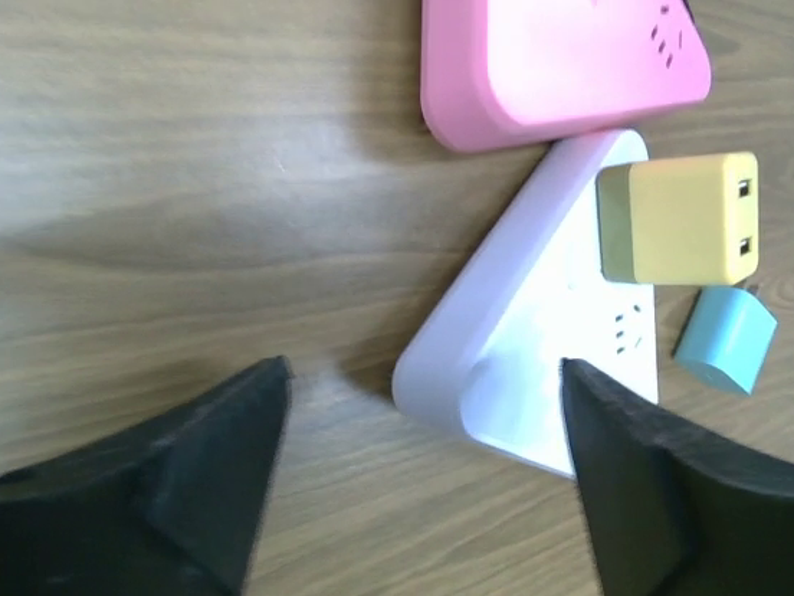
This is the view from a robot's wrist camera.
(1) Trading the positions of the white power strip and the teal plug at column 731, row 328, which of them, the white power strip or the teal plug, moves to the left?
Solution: the teal plug
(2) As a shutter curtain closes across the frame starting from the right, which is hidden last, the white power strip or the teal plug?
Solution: the white power strip
